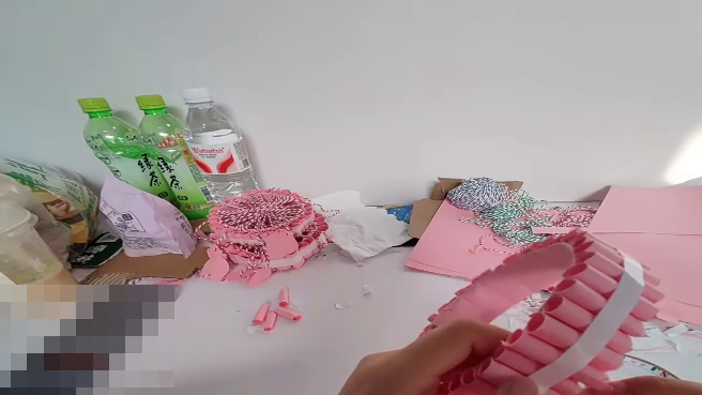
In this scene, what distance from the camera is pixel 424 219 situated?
0.487m

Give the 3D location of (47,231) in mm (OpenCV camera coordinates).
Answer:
(-325, 50, 383)

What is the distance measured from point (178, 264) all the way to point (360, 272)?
227mm

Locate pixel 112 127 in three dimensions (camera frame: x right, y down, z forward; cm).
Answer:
(-30.4, -11.1, 50.3)

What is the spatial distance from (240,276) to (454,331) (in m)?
0.321

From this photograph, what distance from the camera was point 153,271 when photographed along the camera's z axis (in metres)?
0.406

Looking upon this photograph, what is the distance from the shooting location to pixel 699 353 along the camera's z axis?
22.9 centimetres

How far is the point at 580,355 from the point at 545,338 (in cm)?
1.2

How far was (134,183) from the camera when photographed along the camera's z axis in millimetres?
511

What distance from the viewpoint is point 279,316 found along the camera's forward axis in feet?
1.003

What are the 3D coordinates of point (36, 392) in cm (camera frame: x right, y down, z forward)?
(-25.3, 20.2, 23.9)

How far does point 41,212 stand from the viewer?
383 millimetres

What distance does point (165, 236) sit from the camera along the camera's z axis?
1.303ft

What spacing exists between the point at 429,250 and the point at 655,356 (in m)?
0.246

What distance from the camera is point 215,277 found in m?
0.384

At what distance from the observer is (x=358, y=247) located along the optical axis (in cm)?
43.0
